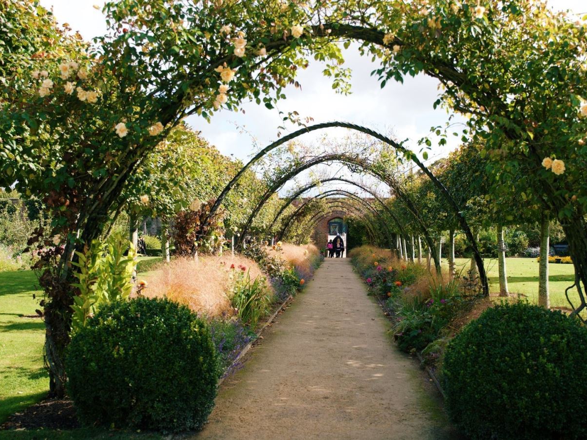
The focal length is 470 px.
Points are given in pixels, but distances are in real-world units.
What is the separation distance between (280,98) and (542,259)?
16.1ft

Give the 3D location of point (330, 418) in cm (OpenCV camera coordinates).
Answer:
(30, 159, 377)

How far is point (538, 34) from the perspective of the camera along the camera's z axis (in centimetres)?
380

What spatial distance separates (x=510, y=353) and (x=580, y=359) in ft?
1.40

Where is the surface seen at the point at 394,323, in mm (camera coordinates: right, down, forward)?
(1708, 1744, 7833)

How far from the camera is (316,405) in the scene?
408 cm

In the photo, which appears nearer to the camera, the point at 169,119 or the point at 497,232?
the point at 169,119

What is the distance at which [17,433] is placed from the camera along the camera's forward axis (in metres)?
3.42

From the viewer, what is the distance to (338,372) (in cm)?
509

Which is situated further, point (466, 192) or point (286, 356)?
point (466, 192)

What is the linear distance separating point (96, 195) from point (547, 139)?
12.7 feet

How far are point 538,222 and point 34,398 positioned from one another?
21.3ft

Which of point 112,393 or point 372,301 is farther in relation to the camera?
point 372,301

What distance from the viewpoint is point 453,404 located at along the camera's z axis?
327 cm

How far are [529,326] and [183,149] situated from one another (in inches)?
195

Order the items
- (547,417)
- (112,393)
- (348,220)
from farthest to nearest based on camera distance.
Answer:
(348,220), (112,393), (547,417)

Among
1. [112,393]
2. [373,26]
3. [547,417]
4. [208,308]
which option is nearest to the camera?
[547,417]

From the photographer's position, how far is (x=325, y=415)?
3.82m

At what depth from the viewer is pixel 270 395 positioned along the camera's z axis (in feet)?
14.3

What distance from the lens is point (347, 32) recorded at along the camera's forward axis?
4.29 m

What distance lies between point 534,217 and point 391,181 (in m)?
4.96

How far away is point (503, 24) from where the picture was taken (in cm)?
400

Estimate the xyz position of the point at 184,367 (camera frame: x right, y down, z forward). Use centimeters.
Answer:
(-76, 103, 335)
